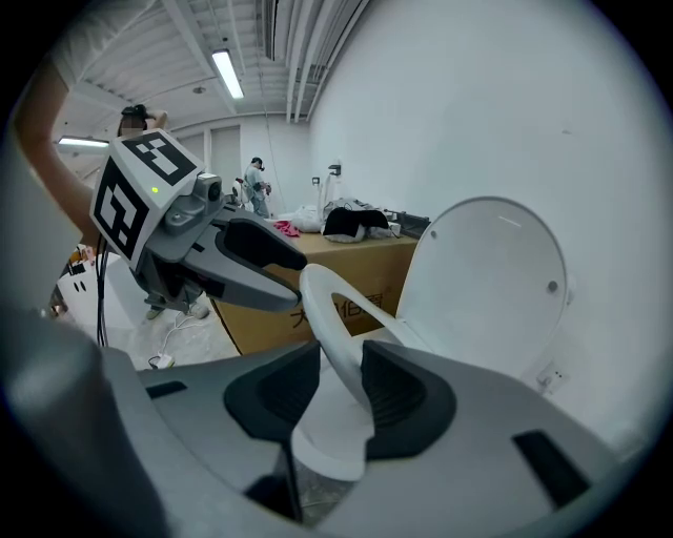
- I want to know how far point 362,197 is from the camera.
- roughly 46.4 inches
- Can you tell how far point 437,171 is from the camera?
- roughly 20.5 inches
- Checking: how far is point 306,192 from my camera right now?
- roughly 134.8 inches
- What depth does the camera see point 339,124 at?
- roughly 54.7 inches
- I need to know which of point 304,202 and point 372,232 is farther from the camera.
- point 304,202
